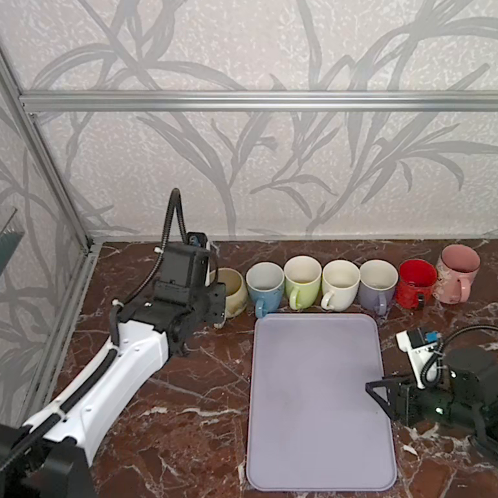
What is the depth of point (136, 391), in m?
0.561
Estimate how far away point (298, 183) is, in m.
1.157
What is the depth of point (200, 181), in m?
1.148
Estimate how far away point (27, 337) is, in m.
1.031
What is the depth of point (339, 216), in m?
1.236
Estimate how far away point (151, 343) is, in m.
0.565
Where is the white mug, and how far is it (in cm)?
(340, 278), 107.6 cm
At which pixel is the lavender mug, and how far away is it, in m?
(378, 277), 1.079 m
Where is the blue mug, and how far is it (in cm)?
(265, 280), 105.5 cm
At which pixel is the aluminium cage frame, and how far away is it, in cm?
(32, 102), 95.9 cm
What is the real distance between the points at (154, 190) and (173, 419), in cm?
55.6
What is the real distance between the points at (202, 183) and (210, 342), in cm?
38.9
